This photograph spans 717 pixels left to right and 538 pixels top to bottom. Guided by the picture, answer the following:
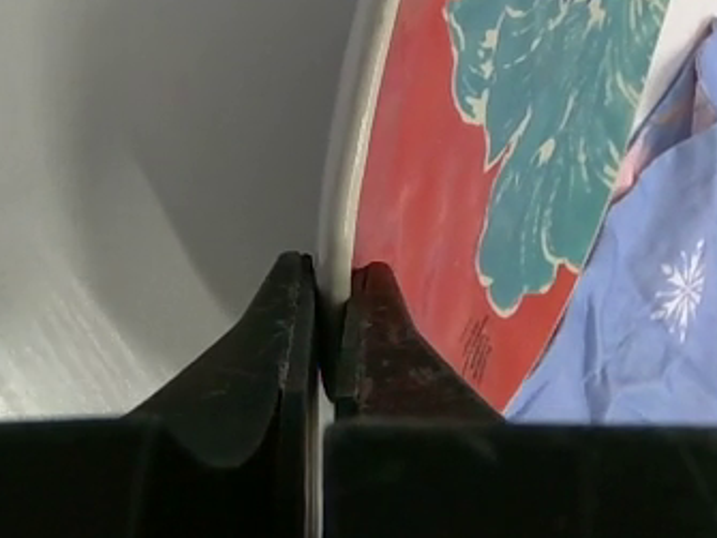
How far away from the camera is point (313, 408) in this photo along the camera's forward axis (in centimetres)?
11.2

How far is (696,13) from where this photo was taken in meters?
0.372

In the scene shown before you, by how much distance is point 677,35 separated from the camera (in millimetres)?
358

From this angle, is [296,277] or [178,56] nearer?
[296,277]

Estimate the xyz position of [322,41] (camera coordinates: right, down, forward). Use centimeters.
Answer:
(-0.9, -5.4, 19.6)

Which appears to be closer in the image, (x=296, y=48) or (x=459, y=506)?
(x=459, y=506)

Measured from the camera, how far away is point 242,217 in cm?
18.5

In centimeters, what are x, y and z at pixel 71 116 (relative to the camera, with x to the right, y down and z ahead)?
(-5.2, -2.8, 15.1)

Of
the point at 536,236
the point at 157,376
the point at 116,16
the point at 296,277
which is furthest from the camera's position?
the point at 536,236

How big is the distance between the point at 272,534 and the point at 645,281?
29.2cm

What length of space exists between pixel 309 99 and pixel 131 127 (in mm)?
49

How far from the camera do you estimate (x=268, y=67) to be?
18.4 centimetres

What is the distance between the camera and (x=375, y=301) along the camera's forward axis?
0.121 m

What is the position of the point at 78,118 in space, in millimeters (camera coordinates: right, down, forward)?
(-51, -27, 151)

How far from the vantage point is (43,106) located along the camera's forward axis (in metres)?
0.146

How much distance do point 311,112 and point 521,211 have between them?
5.7 centimetres

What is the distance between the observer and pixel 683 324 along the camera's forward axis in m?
0.362

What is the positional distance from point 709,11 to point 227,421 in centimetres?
38.0

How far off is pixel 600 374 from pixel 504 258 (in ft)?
0.443

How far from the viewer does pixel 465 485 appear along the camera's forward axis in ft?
0.110

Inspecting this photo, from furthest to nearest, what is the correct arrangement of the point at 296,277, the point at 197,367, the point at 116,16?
the point at 116,16 → the point at 296,277 → the point at 197,367

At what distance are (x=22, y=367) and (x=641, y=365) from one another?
0.859 feet

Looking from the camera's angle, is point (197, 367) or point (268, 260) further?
point (268, 260)
